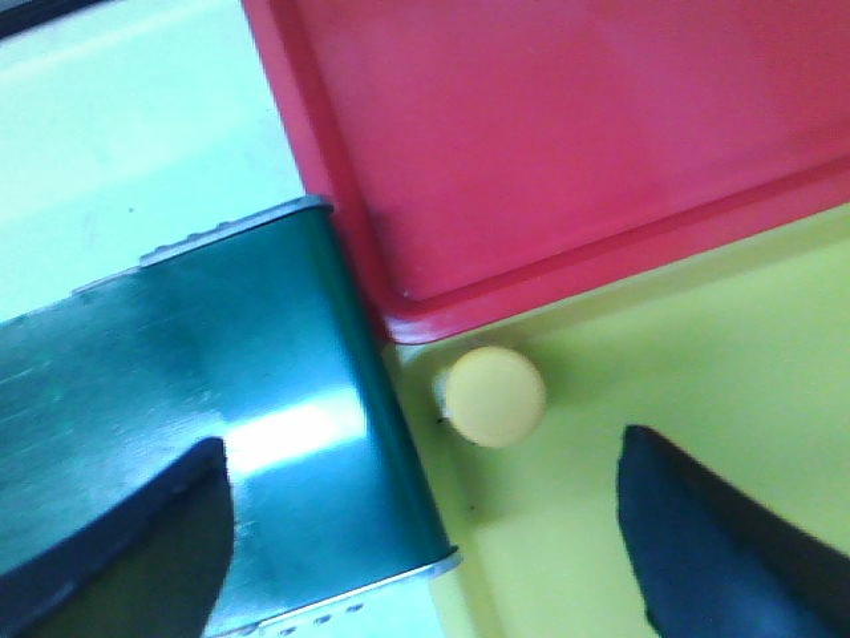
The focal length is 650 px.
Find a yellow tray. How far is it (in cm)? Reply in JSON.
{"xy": [705, 359], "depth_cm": 31.0}
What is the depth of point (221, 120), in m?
0.35
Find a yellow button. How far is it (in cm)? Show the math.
Pixel: (490, 396)
Endpoints: (451, 428), (534, 366)
Span in pixels = sqrt((534 - 451)**2 + (428 - 366)**2) = 104 px
True span ~ 3.9 cm
Depth = focal length * true span / span in pixels = 650 * 3.9 / 104 = 24.4 cm
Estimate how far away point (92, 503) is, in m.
0.26
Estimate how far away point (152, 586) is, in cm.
8.3
